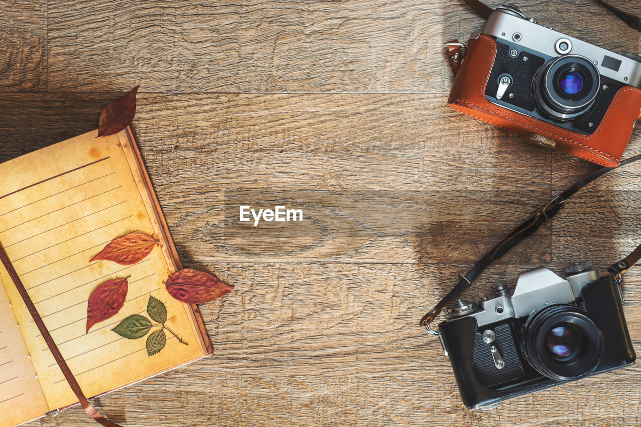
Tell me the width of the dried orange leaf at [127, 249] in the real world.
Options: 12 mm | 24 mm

24 mm

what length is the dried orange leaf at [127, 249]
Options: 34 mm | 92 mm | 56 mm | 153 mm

56 mm

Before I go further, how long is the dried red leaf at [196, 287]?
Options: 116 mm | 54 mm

54 mm

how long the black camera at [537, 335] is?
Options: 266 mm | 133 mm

133 mm

